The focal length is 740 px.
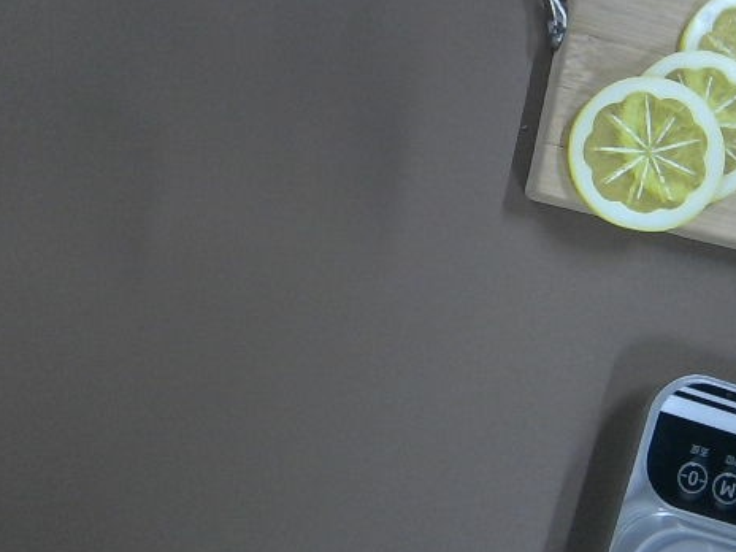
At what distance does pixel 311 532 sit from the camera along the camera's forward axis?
0.944ft

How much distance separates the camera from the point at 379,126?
288 millimetres

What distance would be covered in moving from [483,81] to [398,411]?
0.441ft

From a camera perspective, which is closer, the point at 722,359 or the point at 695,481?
the point at 695,481

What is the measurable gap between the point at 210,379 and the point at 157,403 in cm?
2.1

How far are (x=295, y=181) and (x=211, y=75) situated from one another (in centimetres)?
5.1

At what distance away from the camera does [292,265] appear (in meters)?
0.287

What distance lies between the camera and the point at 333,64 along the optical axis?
0.943 ft

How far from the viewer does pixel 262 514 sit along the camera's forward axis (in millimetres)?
287

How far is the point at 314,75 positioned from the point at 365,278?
0.267 ft

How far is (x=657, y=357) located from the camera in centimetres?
29.2

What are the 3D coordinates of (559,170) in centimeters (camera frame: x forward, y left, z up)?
(27.4, -7.2, 4.0)

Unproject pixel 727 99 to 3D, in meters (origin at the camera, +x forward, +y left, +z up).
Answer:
(0.269, -0.136, 0.067)

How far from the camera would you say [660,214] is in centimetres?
26.9

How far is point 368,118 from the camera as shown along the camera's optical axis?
0.945ft

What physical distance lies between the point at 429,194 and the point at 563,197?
5.2 centimetres

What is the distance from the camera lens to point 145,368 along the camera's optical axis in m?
0.285

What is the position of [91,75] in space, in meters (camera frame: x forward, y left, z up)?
(0.284, 0.104, 0.076)

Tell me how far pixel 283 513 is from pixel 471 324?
0.102 metres

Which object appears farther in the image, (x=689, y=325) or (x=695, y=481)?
(x=689, y=325)
